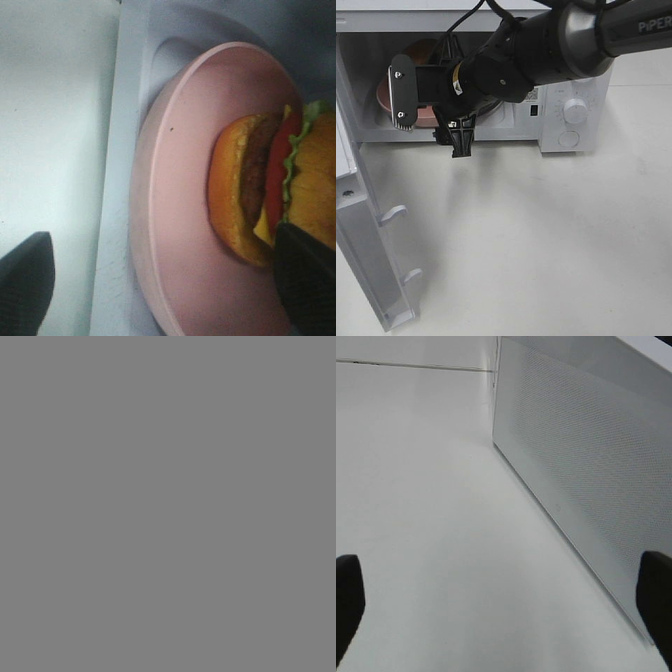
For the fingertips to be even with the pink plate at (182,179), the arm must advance 4 in.
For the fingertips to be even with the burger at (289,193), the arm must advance 3 in.
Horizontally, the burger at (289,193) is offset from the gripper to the right.
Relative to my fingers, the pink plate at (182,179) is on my right.
